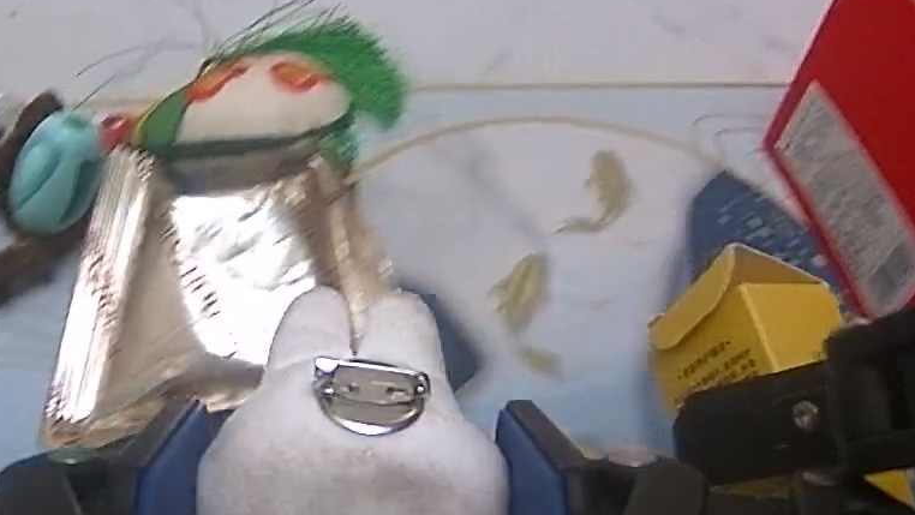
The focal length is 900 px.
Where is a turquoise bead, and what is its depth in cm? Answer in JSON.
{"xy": [51, 173], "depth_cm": 25.3}
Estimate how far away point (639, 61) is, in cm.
39.8
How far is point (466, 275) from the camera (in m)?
0.301
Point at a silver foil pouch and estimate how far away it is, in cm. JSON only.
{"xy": [210, 281], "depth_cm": 24.3}
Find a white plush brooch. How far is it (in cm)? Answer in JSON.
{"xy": [348, 461], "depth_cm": 13.7}
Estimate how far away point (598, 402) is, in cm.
27.2
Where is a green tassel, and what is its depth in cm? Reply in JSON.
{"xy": [276, 101], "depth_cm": 27.6}
